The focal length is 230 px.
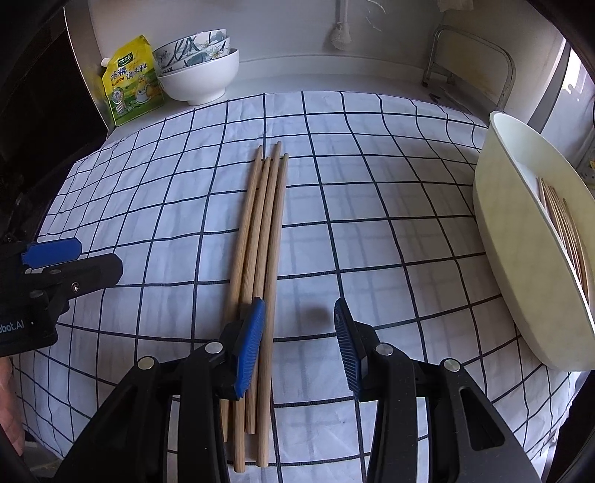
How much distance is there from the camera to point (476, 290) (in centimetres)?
13.2

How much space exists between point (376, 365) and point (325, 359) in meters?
0.053

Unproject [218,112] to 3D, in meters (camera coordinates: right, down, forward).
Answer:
(-0.101, -0.177, 0.234)

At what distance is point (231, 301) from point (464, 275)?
16.7 centimetres

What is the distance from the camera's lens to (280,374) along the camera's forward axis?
0.116 meters

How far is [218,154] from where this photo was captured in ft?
0.685

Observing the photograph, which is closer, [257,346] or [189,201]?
[257,346]

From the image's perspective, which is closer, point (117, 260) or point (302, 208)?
point (117, 260)

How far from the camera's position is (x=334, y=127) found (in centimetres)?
22.5

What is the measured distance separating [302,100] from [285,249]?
196 millimetres

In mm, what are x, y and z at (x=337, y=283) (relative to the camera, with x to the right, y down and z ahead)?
(24, 19, 141)

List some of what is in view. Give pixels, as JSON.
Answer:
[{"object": "cream oval plastic tray", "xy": [520, 268]}]

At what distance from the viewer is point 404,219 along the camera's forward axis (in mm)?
164

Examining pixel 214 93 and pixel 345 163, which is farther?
pixel 214 93

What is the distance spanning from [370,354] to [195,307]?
110 millimetres

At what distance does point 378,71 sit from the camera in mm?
332

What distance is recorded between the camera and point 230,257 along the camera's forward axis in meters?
0.151

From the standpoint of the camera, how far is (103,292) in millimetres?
138
